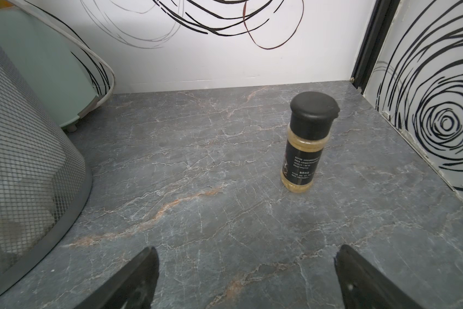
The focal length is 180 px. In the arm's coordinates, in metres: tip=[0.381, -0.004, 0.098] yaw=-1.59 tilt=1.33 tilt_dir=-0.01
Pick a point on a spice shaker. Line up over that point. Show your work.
Spice shaker: pixel (307, 119)
Going straight down, the gripper lands at: (254, 302)
Gap right in the picture ≈ 0.050 m
Gap up in the picture ≈ 0.096 m
Picture right, in the arm's axes = (cos(yaw), sin(yaw)) = (cos(-1.59), sin(-1.59)) = (-0.019, -1.000)
Picture up, in the arm's axes = (-sin(yaw), cos(yaw)) = (1.000, -0.019)
Move = gap right × picture right + gap up × picture up = 0.050 × (-0.019, -1.000) + 0.096 × (1.000, -0.019) = (0.095, -0.052) m
Goal = tip + move = (0.381, -0.004) + (0.095, -0.052) = (0.476, -0.056) m
Distance to move = √(0.095² + (-0.052)²) = 0.108 m
Already lined up (within 0.02 m)? 0.108 ≥ 0.02, so no
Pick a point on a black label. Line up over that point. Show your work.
Black label: pixel (302, 161)
Going straight down, the gripper lands at: (254, 302)
Gap right in the picture ≈ 0.053 m
Gap up in the picture ≈ 0.097 m
Picture right, in the arm's axes = (cos(yaw), sin(yaw)) = (cos(-1.59), sin(-1.59)) = (-0.019, -1.000)
Picture up, in the arm's axes = (-sin(yaw), cos(yaw)) = (1.000, -0.019)
Move = gap right × picture right + gap up × picture up = 0.053 × (-0.019, -1.000) + 0.097 × (1.000, -0.019) = (0.096, -0.055) m
Goal = tip + move = (0.381, -0.004) + (0.096, -0.055) = (0.477, -0.059) m
Distance to move = √(0.096² + (-0.055)²) = 0.111 m
Already lined up (within 0.02 m)? 0.111 ≥ 0.02, so no
